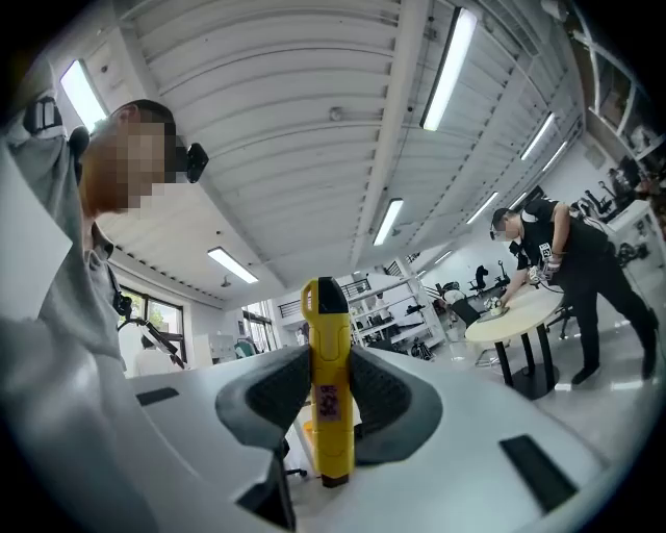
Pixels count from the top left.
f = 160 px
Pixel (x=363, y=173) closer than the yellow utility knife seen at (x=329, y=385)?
No.
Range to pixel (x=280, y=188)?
5.1 feet.
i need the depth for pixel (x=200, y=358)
6.8 feet.
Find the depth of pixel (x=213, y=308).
10.5 feet.
